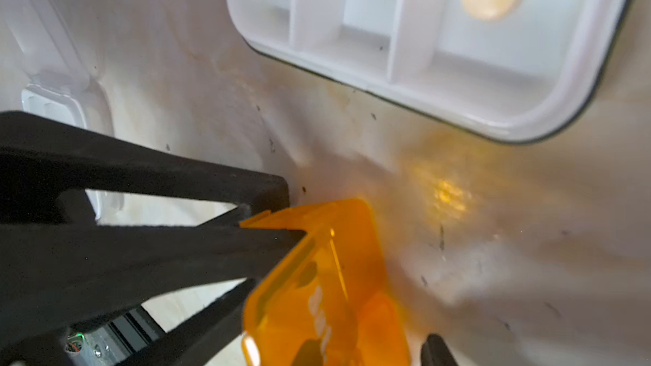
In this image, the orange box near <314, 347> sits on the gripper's left.
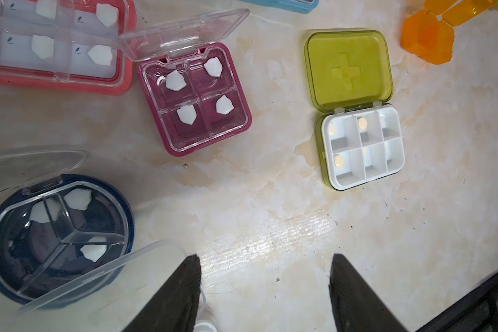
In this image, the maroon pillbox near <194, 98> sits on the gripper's left.
